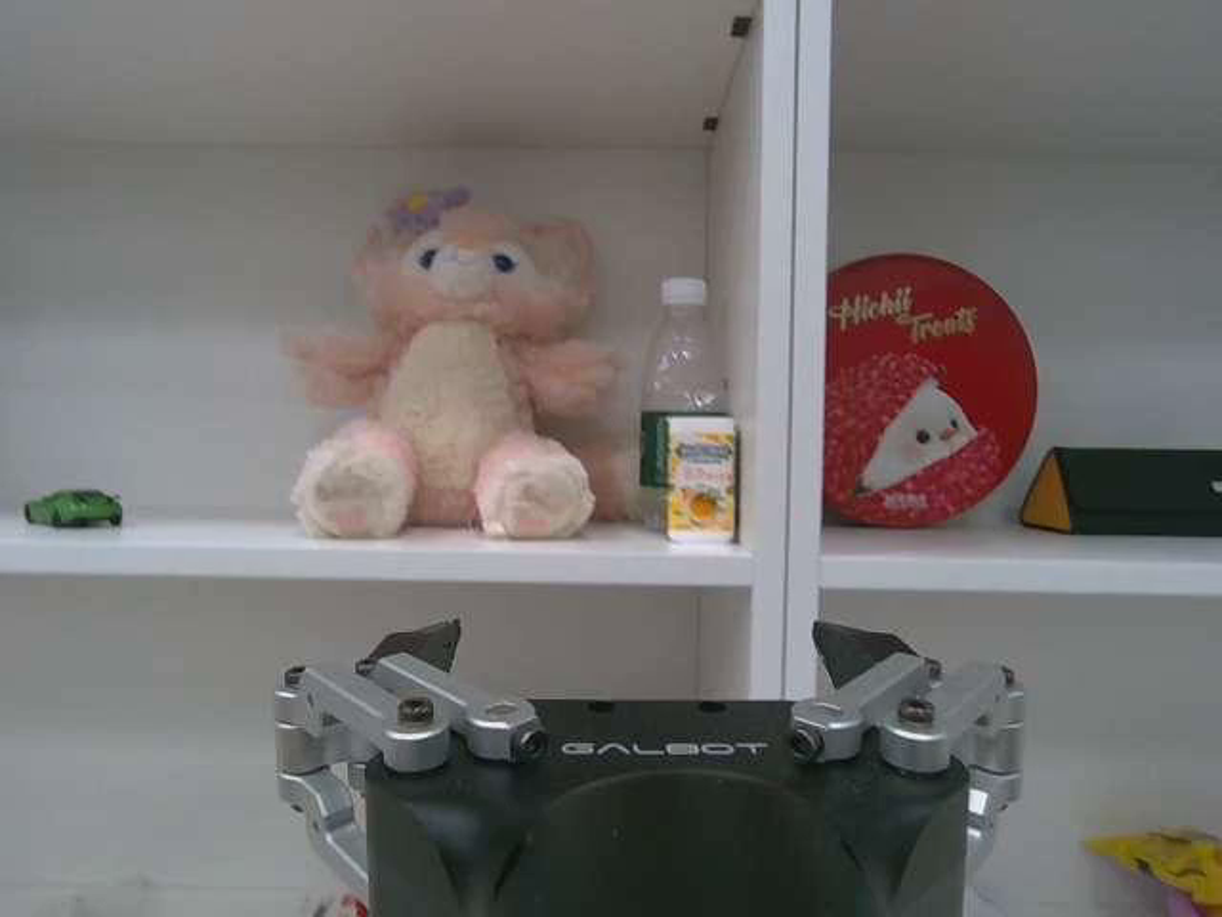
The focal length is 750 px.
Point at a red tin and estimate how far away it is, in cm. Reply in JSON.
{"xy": [930, 392], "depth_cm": 58.7}
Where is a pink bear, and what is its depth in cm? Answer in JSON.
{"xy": [461, 383], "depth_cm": 54.0}
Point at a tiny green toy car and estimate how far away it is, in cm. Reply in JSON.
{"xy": [75, 505], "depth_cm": 49.1}
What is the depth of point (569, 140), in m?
0.64
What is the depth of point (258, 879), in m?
0.67
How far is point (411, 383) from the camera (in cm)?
54.5
